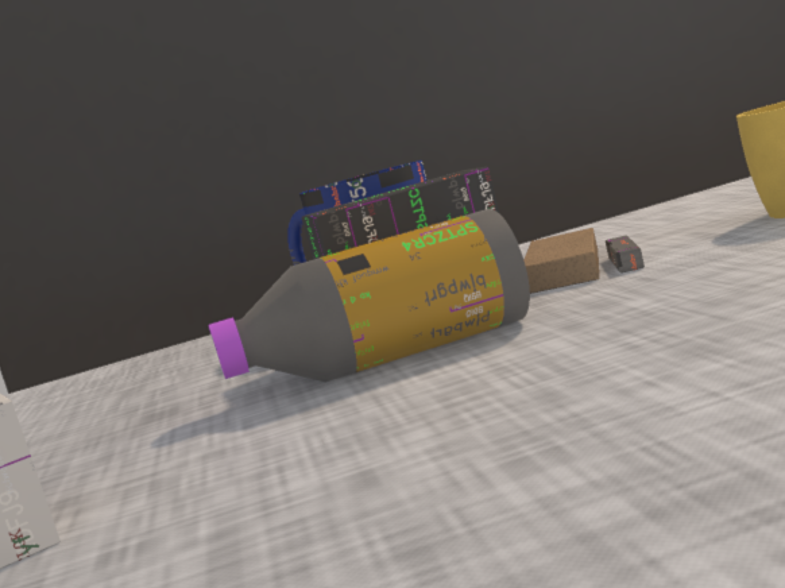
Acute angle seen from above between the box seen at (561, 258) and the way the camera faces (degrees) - 15°
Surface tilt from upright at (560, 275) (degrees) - 0°
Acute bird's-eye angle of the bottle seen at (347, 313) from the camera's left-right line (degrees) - 15°
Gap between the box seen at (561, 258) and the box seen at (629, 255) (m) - 0.007 m
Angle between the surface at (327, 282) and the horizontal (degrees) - 47°
